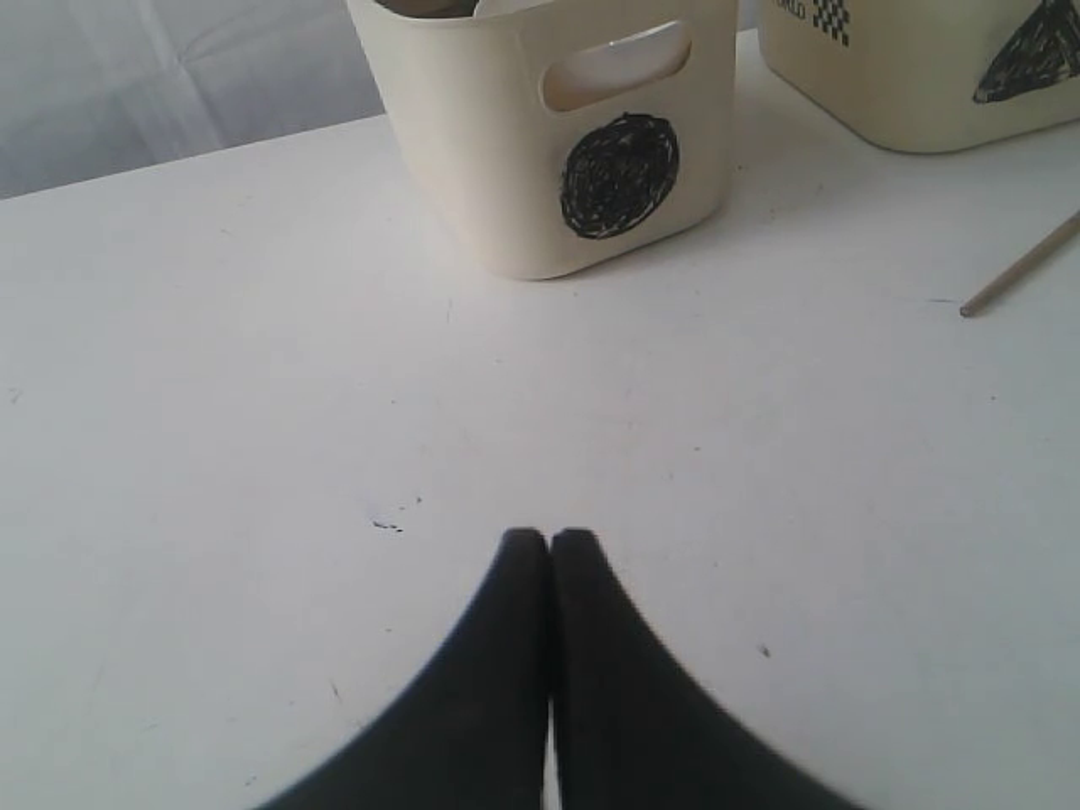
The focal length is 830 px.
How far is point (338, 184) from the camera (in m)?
0.617
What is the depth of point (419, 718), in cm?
7.2
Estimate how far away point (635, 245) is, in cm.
46.9
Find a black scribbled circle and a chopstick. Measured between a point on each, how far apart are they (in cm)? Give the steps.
Black scribbled circle: pixel (620, 172), depth ≈ 43.0 cm
Chopstick: pixel (1036, 257), depth ≈ 40.9 cm
Offset in the image plane ≈ 20.6 cm
Depth offset = 43.0 - 40.9 = 2.1 cm
Straight-line distance = √(offset in the image plane² + depth offset²) = √(20.6² + 2.1²) = 20.7 cm
